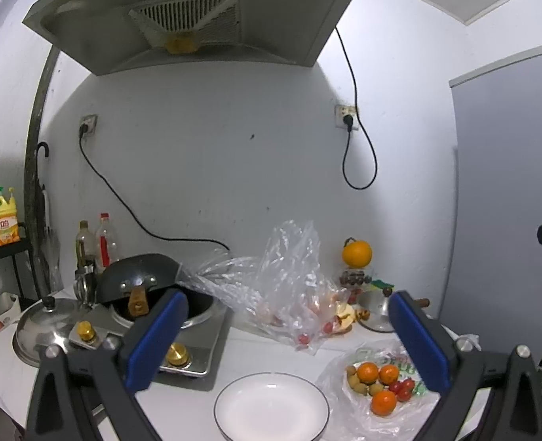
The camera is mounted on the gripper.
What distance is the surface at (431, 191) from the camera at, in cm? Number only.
85.1
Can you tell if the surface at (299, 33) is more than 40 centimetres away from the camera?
Yes
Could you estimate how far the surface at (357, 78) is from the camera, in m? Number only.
0.782
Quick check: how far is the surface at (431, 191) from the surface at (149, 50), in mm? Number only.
1275
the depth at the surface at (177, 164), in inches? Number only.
30.2
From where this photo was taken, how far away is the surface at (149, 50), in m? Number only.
0.673
